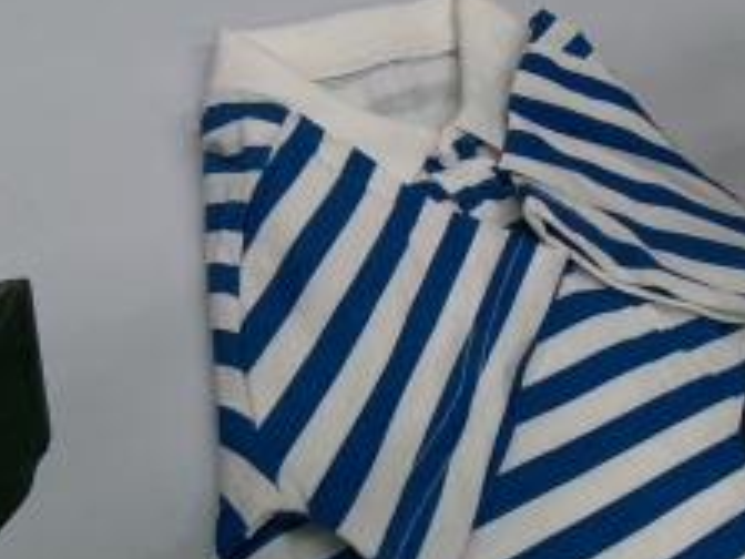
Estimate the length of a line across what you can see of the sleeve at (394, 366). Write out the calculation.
True size ~ 7.7 cm
Edge pixels: (236, 311), (503, 404)
Size in pixels = sqrt((503 - 236)**2 + (404 - 311)**2) = 283 px
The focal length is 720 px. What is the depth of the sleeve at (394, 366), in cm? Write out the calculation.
Distance = focal length * true size / size in pixels = 720 * 7.7 / 283 = 19.6 cm
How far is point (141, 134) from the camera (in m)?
0.223
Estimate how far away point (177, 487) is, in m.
0.168
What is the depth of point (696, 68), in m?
0.329
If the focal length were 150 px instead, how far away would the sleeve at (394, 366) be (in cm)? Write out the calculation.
Distance = focal length * true size / size in pixels = 150 * 7.7 / 283 = 4.1 cm
